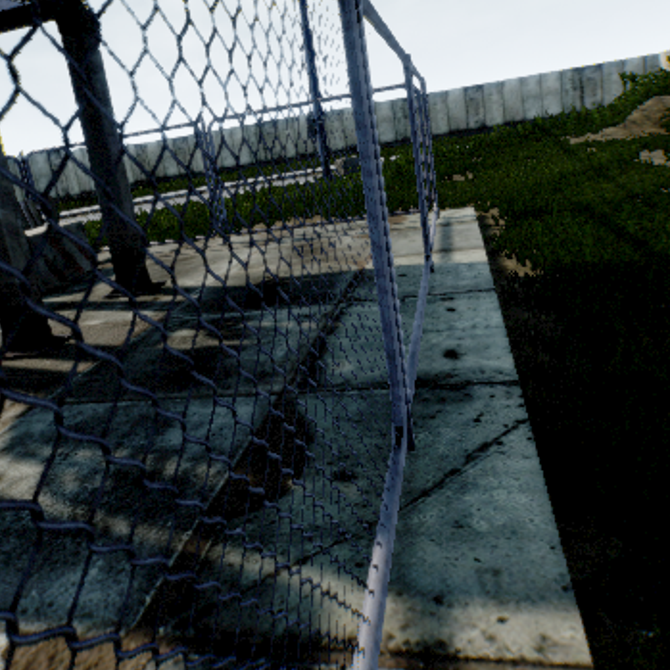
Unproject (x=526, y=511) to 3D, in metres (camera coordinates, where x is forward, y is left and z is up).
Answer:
(2.56, -0.75, -0.68)

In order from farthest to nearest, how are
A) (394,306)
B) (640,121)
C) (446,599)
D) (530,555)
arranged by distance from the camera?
(640,121) > (394,306) > (530,555) > (446,599)

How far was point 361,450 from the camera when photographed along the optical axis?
318 cm

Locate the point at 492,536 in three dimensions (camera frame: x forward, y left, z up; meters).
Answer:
(2.44, -0.58, -0.75)

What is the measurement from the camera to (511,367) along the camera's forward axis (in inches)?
154

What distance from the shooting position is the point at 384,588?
200 cm

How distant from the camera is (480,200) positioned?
1149 cm

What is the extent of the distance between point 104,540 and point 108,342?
3319mm

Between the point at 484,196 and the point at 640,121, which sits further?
the point at 640,121

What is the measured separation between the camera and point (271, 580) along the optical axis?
2.35m

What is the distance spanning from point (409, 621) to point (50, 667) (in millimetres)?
1195

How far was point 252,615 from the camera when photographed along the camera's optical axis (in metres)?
2.20

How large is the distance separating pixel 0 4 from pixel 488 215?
787 centimetres

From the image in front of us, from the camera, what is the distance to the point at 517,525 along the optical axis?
98.1 inches

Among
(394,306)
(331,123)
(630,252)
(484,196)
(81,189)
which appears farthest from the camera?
(331,123)

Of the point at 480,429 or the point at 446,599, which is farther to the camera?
the point at 480,429

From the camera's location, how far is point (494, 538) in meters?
2.43

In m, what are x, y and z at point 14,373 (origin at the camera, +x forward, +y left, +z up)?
(5.20, 2.80, -0.32)

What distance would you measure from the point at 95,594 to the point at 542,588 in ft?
5.33

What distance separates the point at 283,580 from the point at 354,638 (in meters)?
0.39

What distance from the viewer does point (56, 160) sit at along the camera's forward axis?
3600cm

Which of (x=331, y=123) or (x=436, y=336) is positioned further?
(x=331, y=123)

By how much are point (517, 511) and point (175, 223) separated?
13611 millimetres
